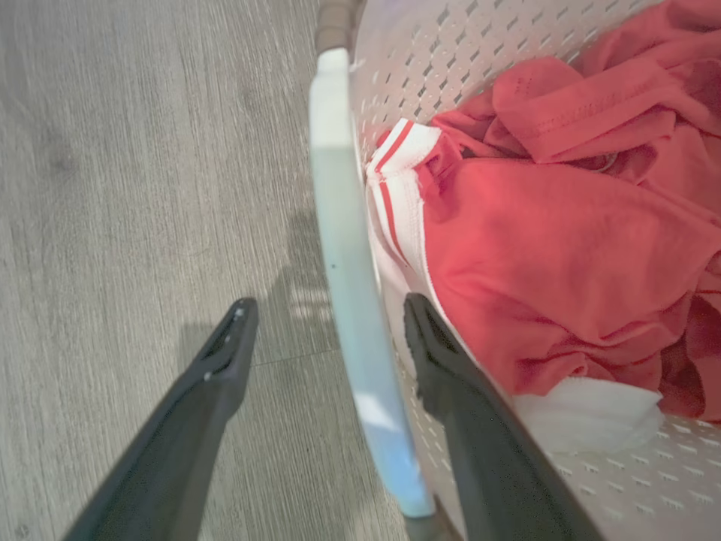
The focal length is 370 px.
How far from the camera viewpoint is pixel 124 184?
245 mm

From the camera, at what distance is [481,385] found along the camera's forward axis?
70mm

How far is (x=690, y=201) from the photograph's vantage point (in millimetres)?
184

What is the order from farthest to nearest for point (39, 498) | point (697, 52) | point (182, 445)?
point (39, 498) → point (697, 52) → point (182, 445)

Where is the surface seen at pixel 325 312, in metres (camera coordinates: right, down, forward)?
(-0.024, 0.028, 0.249)

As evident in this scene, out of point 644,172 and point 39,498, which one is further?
point 39,498

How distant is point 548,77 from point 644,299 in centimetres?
12.2

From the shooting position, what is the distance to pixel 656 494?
0.482 ft

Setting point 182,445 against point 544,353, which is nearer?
point 182,445

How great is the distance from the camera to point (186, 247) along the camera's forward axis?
0.803 feet

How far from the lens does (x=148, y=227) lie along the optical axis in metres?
0.244

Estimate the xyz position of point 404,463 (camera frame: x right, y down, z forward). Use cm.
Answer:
(0.9, 4.1, 7.9)

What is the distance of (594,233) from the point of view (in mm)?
188

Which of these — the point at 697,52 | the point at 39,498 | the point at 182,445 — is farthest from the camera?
the point at 39,498

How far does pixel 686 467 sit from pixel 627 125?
15.7 centimetres

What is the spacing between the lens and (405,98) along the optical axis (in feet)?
0.589

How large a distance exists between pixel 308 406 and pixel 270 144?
0.180 meters

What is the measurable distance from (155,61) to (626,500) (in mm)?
364

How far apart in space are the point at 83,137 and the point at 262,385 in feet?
0.707

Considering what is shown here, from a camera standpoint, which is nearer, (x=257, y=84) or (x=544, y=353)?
(x=544, y=353)

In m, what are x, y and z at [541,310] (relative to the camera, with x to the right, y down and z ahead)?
(0.090, 0.020, 0.188)

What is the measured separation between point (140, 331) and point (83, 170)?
0.121 meters

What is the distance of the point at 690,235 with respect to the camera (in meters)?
0.176
